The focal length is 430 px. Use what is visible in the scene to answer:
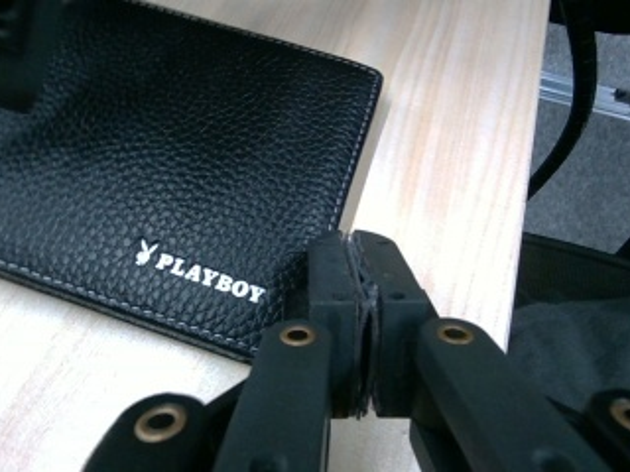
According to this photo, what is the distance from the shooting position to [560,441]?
4.7cm

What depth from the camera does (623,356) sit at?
0.212m

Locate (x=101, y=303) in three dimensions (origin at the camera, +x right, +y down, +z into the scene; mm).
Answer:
(-51, 16, 102)

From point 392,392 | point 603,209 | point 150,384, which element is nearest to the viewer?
point 392,392

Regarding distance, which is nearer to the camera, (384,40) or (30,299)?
(30,299)

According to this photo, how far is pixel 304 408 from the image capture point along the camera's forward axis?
52mm

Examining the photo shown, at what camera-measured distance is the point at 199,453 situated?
5.1 cm

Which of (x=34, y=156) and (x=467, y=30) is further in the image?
(x=467, y=30)

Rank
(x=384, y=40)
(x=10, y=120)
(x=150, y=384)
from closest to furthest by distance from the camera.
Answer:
(x=150, y=384) → (x=10, y=120) → (x=384, y=40)

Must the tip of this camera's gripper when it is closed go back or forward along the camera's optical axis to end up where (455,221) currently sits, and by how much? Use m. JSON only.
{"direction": "forward", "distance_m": 0.018}

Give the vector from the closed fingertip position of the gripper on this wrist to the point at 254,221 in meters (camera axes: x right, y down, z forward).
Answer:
(-0.026, -0.010, 0.002)

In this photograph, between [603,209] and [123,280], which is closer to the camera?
[123,280]

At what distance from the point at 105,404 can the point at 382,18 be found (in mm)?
171

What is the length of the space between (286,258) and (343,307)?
0.031m

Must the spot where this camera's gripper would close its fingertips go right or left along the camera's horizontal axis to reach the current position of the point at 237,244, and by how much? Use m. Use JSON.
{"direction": "left", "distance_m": 0.030}

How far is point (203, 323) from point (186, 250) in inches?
0.78

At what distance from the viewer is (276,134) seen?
12.9 cm

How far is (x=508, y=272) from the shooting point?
12.3cm

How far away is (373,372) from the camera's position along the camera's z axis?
0.075 meters

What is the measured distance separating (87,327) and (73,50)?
9.3 centimetres

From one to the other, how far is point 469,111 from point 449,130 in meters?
0.013

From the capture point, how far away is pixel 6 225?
109mm

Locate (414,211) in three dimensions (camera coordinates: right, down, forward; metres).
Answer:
(0.031, -0.008, 0.131)

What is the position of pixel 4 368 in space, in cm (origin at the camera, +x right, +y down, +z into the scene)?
(-7.6, 3.2, 10.3)

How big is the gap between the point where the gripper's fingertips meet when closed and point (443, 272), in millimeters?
29

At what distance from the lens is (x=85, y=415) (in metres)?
0.099
